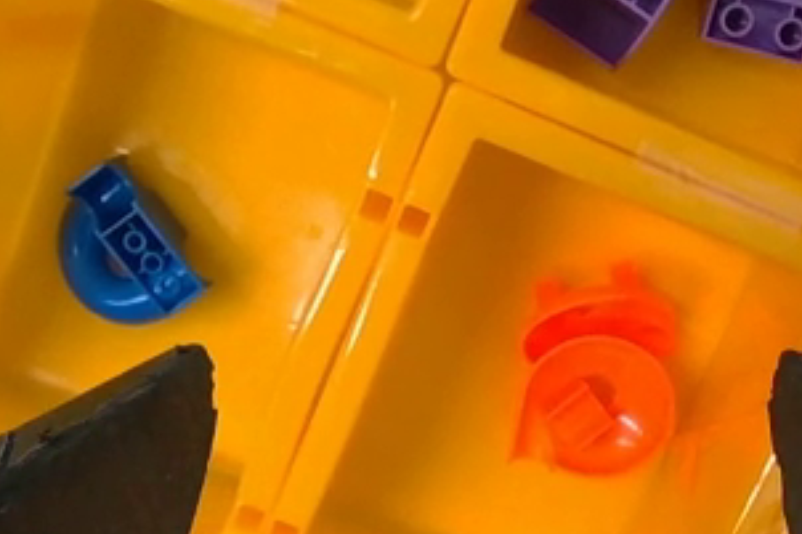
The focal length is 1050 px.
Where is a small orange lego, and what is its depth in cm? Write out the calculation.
Location: (601, 341)
Edge pixels: (592, 474), (607, 284)
Size in the image = sqrt((607 - 592)^2 + (474 - 284)^2) = 191 px
Actual size ≈ 6.1 cm
Depth = focal length * actual size / size in the image = 1050 * 6.1 / 191 = 33.5 cm
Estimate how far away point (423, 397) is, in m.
0.337
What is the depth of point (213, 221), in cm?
32.5
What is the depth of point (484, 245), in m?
0.326
